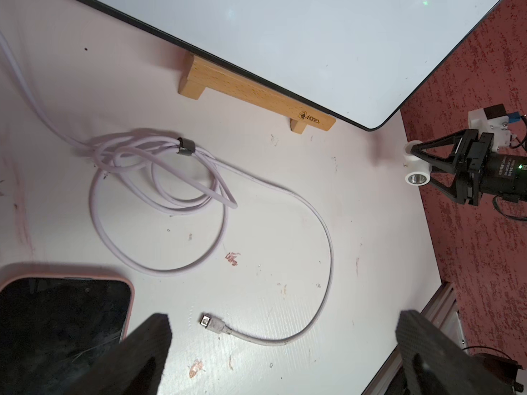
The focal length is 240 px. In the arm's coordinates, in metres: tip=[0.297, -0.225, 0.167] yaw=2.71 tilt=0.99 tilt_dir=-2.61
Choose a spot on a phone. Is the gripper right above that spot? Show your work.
Phone: pixel (56, 319)
Going straight down, the gripper lands at: (165, 289)
Error right in the picture ≈ -0.068 m
Error up in the picture ≈ -0.013 m
Picture right, in the arm's axes = (cos(yaw), sin(yaw)) = (cos(2.71), sin(2.71)) = (-0.908, 0.418)
Picture up, in the arm's axes = (-sin(yaw), cos(yaw)) = (-0.418, -0.908)
Move = error right × picture right + error up × picture up = -0.068 × (-0.908, 0.418) + (-0.013) × (-0.418, -0.908) = (0.067, -0.017) m
New position = tip + move = (0.297, -0.225) + (0.067, -0.017) = (0.364, -0.242) m
Length of the move = √(0.067² + (-0.017)²) = 0.069 m
Lined up (within 0.02 m)? 0.069 ≥ 0.02, so no
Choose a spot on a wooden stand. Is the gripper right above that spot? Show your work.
Wooden stand: pixel (202, 74)
Going straight down, the gripper lands at: (165, 289)
Error right in the picture ≈ -0.008 m, ignoring height (the point only appears right of the landing spot because of the viewpoint)
Error up in the picture ≈ 0.169 m
Picture right, in the arm's axes = (cos(yaw), sin(yaw)) = (cos(2.71), sin(2.71)) = (-0.908, 0.418)
Picture up, in the arm's axes = (-sin(yaw), cos(yaw)) = (-0.418, -0.908)
Move = error right × picture right + error up × picture up = -0.008 × (-0.908, 0.418) + 0.169 × (-0.418, -0.908) = (-0.063, -0.157) m
New position = tip + move = (0.297, -0.225) + (-0.063, -0.157) = (0.234, -0.382) m
Length of the move = √((-0.063)² + (-0.157)²) = 0.169 m
Lined up (within 0.02 m)? 0.169 ≥ 0.02, so no
